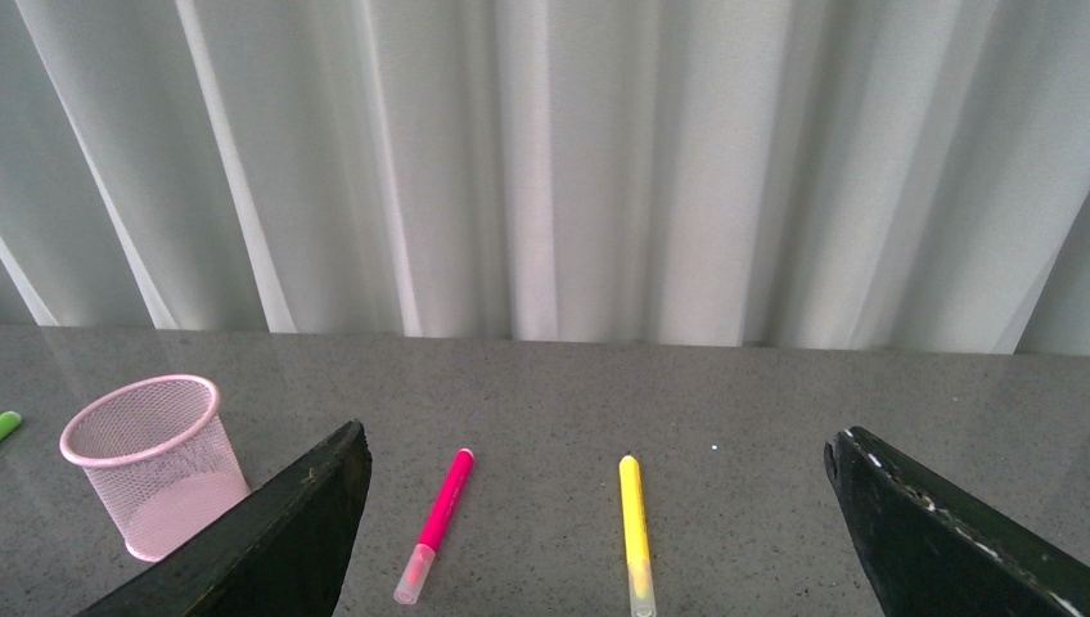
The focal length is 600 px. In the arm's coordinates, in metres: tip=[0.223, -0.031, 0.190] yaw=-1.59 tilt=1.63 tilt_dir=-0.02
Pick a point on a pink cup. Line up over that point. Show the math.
Pink cup: pixel (183, 487)
Spot straight below the gripper: below the image
Offset right in the image: about -0.256 m
Offset up in the image: about 0.212 m
Image right, in the arm's axes = (cos(yaw), sin(yaw)) = (cos(-1.59), sin(-1.59)) = (-0.019, -1.000)
Image up, in the arm's axes = (-sin(yaw), cos(yaw)) = (1.000, -0.019)
Move = offset right * image right + offset up * image up = -0.256 * (-0.019, -1.000) + 0.212 * (1.000, -0.019) = (0.217, 0.252) m
Target = tip + move = (0.223, -0.031) + (0.217, 0.252) = (0.440, 0.221) m
Distance to move = sqrt(0.217^2 + 0.252^2) = 0.333 m
Lined up to begin with (within 0.02 m)? 0.333 >= 0.02, so no
